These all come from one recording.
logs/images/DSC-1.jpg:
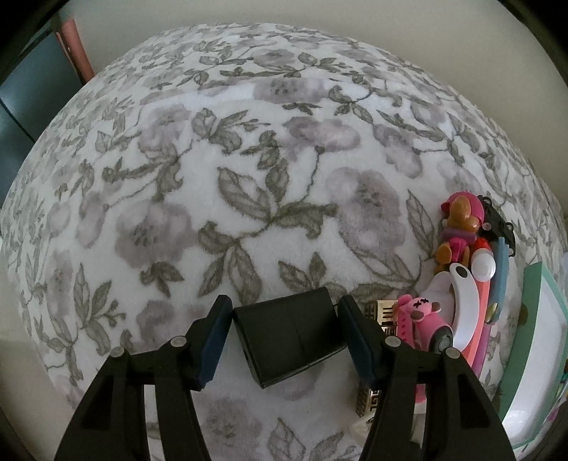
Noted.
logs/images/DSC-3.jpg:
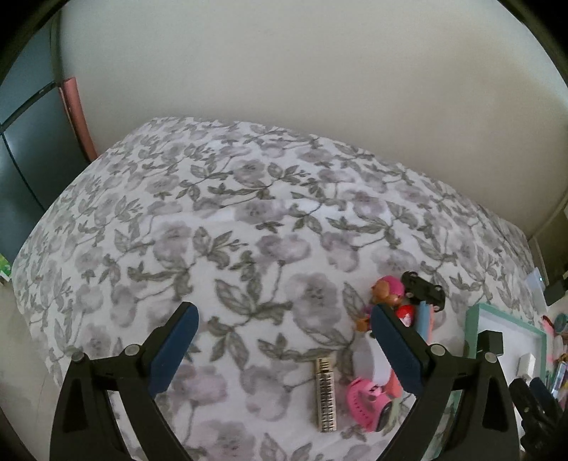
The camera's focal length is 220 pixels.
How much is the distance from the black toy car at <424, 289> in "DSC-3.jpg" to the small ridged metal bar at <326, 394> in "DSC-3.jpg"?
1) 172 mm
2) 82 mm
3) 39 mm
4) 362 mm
1
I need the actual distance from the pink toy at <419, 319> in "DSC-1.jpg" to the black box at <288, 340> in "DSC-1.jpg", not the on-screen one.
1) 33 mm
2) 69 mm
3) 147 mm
2
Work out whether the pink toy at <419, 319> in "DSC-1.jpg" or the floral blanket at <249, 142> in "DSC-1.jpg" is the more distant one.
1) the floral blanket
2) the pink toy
1
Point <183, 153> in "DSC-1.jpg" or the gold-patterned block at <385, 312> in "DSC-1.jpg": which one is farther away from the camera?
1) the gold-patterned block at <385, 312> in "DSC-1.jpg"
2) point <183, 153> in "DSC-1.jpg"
2
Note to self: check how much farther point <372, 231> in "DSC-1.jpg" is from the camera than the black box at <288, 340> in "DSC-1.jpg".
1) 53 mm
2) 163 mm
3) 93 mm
1
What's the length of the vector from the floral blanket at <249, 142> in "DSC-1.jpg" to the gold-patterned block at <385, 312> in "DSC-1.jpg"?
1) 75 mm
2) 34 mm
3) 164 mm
3
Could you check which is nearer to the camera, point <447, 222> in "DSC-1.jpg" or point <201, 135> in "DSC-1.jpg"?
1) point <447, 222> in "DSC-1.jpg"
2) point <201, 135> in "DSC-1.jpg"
1
